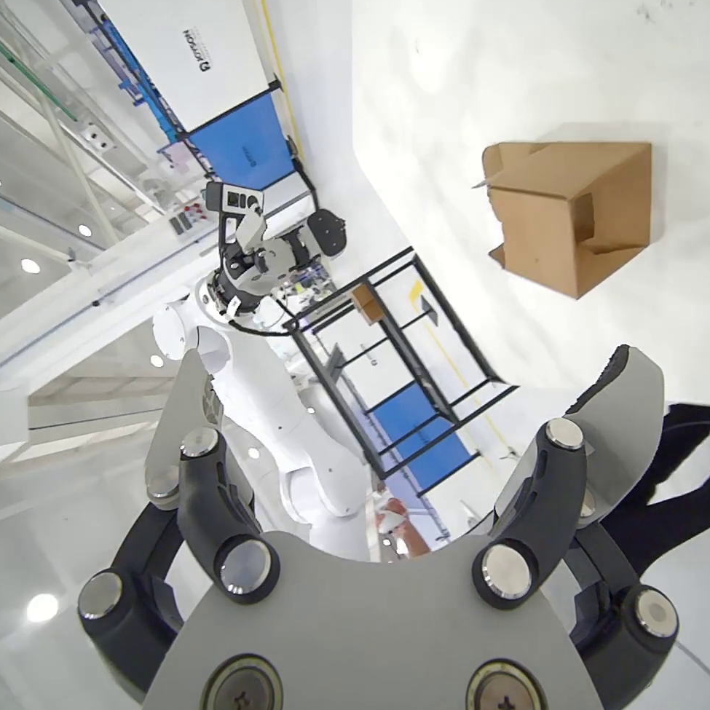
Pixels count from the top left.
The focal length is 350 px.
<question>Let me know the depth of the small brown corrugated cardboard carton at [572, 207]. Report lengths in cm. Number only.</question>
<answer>22.2</answer>
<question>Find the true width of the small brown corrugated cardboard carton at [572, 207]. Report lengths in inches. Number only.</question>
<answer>4.6</answer>
